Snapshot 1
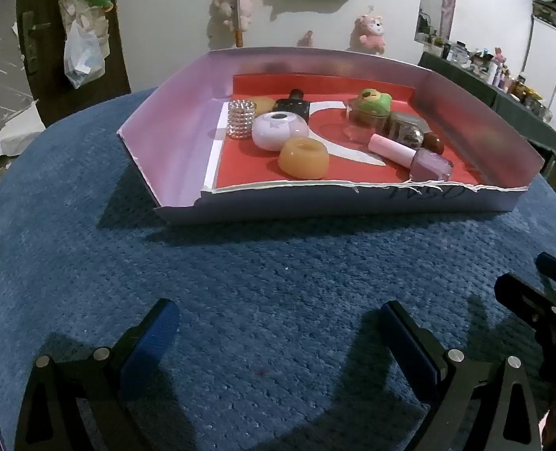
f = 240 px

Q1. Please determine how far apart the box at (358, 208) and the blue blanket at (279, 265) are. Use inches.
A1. 2.2

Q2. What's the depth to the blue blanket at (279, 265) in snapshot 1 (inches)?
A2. 5.0

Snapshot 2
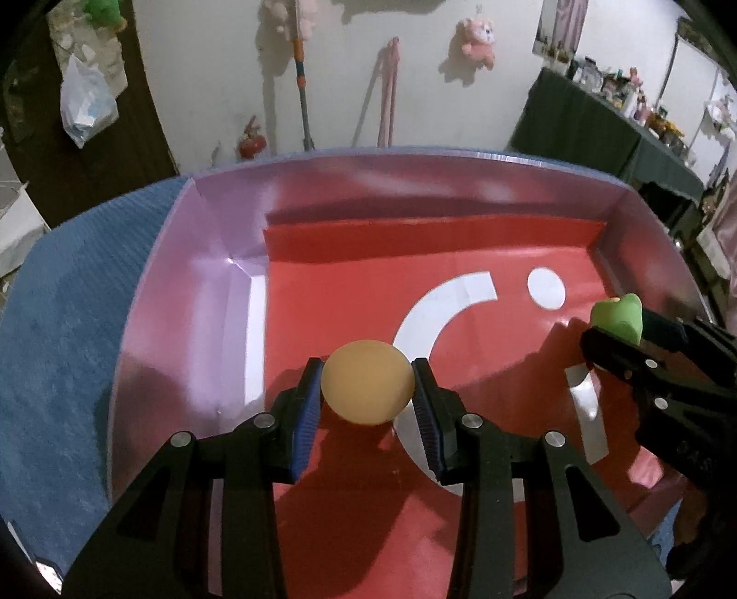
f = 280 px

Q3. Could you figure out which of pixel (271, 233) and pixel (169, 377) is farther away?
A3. pixel (271, 233)

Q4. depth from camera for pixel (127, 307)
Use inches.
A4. 5.9

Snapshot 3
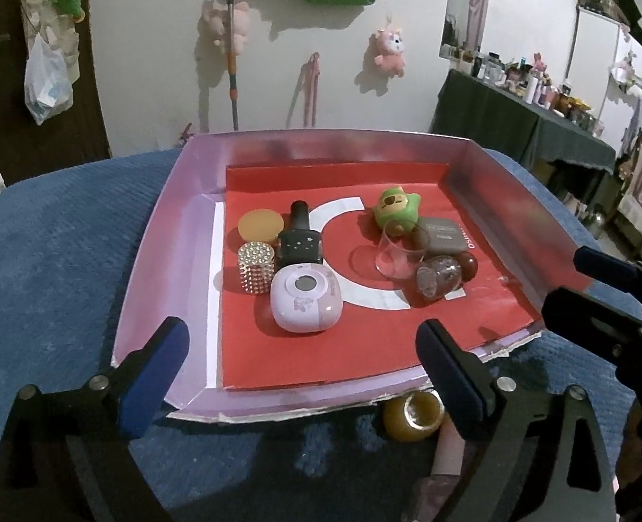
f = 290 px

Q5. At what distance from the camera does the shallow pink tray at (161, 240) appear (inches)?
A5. 6.5

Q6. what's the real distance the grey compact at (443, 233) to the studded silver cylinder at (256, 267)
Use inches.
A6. 6.5

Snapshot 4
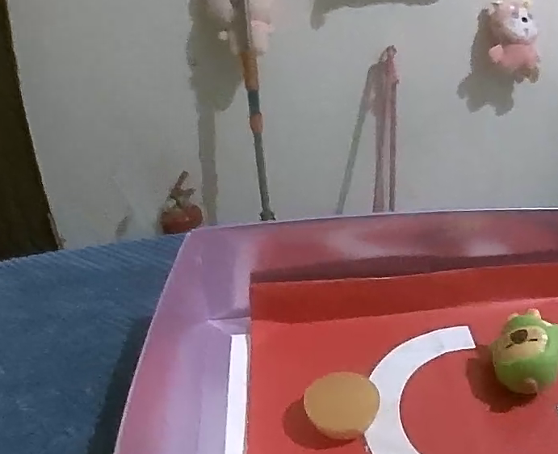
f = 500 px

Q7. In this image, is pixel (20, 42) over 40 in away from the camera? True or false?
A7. true

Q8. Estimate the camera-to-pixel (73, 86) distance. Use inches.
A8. 53.3

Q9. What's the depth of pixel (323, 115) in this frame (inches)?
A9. 56.1

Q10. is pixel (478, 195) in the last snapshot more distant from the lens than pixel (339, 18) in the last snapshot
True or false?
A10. true

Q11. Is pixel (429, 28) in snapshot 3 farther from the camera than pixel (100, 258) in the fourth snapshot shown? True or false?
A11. true

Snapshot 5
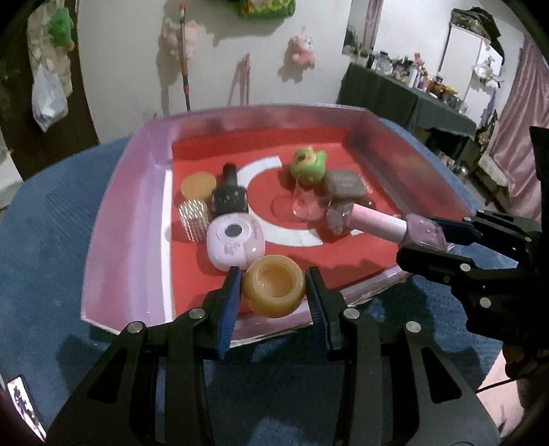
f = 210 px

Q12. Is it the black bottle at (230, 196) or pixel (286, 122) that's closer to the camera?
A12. black bottle at (230, 196)

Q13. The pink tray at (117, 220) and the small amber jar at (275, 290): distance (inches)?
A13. 5.0

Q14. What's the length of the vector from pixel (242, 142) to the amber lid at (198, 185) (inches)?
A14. 3.6

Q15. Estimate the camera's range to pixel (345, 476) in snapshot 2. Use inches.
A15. 4.3

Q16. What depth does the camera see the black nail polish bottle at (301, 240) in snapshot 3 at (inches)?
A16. 8.7

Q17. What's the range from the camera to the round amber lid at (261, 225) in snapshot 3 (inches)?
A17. 9.2

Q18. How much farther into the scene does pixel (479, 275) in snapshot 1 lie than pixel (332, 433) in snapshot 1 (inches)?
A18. 1.9

